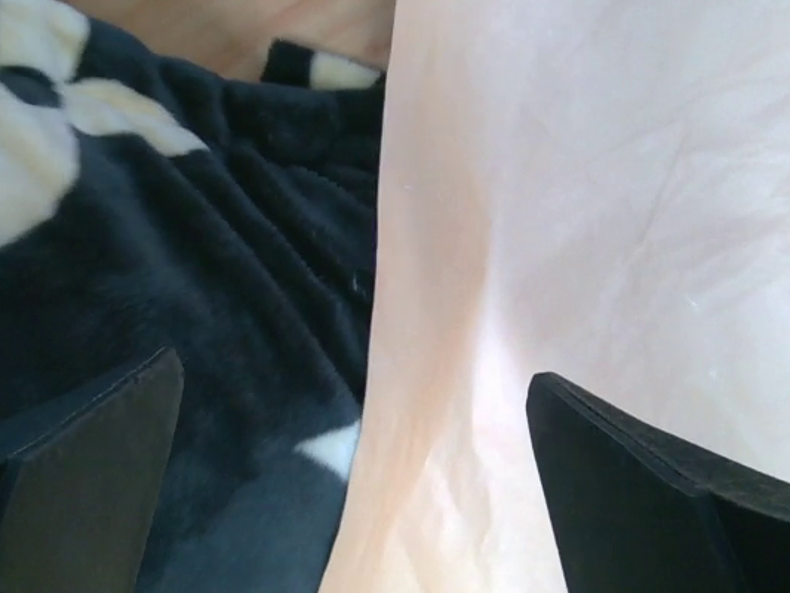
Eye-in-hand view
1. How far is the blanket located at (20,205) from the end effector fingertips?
101 mm from the fingertips.
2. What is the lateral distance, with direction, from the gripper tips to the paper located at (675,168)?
136 mm right, more or less.
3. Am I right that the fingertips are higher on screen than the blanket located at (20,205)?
No.
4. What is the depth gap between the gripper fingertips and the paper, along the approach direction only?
The paper: 134 mm.
